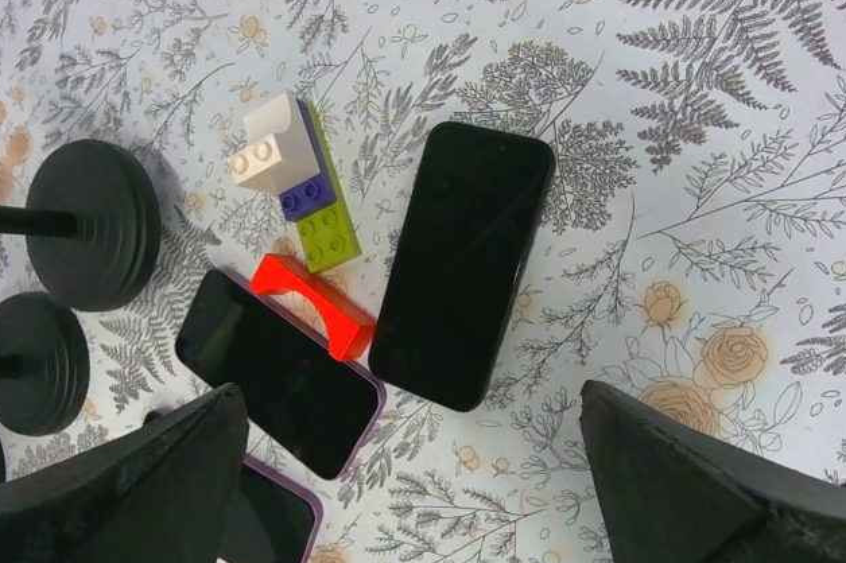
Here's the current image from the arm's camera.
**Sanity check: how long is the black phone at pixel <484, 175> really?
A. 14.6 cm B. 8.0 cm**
A.

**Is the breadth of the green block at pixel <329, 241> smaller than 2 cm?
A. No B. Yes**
A.

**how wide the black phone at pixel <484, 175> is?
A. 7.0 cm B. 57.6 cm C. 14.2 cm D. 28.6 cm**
A.

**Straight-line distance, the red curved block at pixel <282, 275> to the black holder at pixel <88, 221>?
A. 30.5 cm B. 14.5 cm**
B.

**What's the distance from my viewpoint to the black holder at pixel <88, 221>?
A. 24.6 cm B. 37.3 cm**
B.

